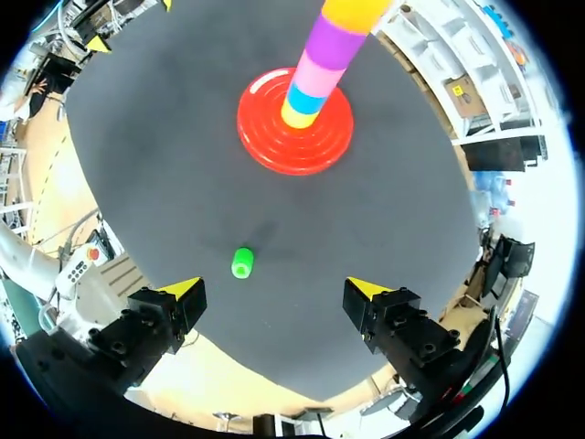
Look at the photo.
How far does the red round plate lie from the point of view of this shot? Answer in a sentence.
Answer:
In camera coordinates, the red round plate has a depth of 0.24 meters.
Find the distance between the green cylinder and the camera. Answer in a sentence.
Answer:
The estimated depth of the green cylinder from the camera is 0.23 meters.
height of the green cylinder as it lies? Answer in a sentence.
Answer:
In this pose, the height of the green cylinder is 0.05 meters.
